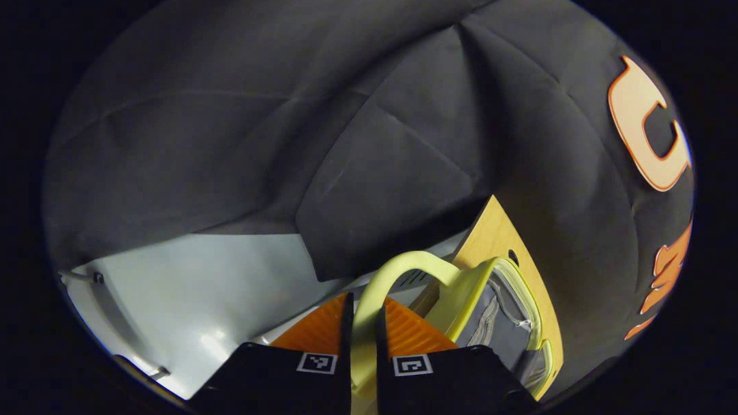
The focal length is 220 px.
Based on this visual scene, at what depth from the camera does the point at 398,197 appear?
2.202ft

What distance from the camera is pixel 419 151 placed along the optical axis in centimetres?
56.9

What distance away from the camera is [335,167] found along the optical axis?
674 millimetres

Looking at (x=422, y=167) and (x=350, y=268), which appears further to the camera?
(x=350, y=268)

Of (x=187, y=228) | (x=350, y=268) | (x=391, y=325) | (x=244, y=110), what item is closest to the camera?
(x=391, y=325)

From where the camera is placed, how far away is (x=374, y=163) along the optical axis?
629 millimetres

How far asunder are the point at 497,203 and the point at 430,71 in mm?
431

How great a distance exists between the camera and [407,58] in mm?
391

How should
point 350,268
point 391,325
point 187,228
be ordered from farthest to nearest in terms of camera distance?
point 350,268, point 187,228, point 391,325

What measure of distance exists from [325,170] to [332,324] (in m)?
0.638

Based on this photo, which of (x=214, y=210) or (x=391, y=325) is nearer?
(x=391, y=325)

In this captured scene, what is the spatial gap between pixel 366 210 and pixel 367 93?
427mm

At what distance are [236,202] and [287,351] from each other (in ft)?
2.164

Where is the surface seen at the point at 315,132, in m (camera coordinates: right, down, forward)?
(-0.137, -0.216, 0.512)

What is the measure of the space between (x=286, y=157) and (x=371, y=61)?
35.3 centimetres

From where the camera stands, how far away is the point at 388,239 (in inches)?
30.53

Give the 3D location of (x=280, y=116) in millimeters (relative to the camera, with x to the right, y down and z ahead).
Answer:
(-190, -220, 404)

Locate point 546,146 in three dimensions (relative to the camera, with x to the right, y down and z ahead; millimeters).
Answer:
(418, -159, 367)

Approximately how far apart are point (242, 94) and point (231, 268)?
29.45 inches

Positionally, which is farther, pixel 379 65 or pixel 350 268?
pixel 350 268

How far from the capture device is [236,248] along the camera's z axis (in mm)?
785

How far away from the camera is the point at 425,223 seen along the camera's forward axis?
0.689m

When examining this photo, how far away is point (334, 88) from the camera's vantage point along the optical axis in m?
0.400
